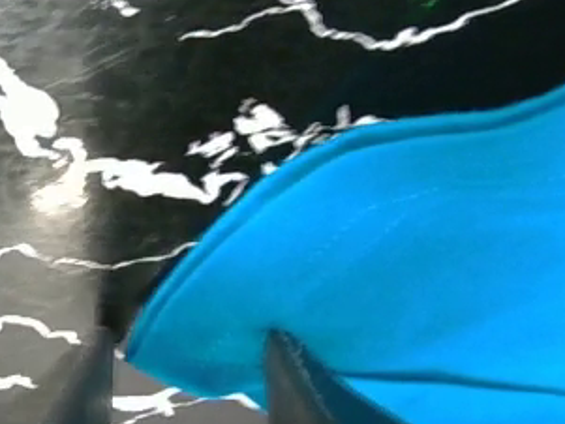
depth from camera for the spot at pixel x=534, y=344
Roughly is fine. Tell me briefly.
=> Looking through the camera, the spot at pixel x=534, y=344 is about 15 cm away.
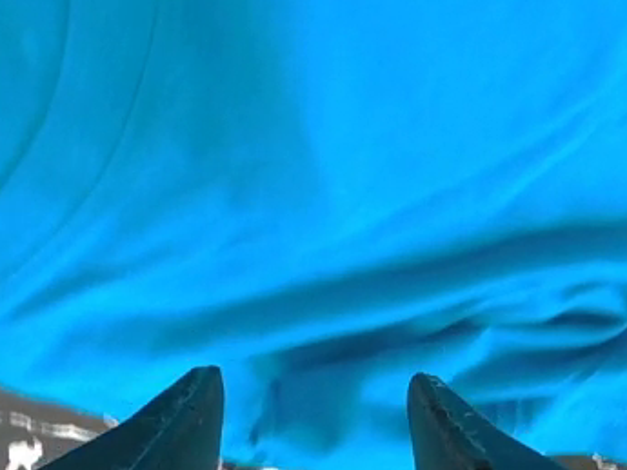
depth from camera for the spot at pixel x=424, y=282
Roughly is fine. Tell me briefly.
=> Looking through the camera, the spot at pixel x=424, y=282 is about 20 cm away.
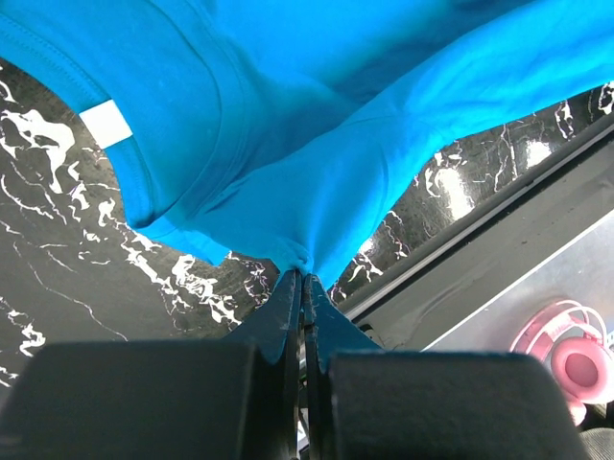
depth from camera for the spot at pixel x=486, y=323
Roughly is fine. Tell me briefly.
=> Looking through the camera, the spot at pixel x=486, y=323 is about 54 cm away.
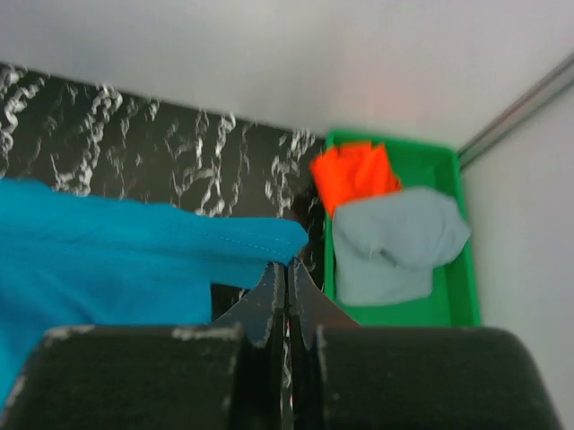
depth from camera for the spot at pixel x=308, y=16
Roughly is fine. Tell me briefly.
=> Looking through the camera, the spot at pixel x=308, y=16 is about 45 cm away.
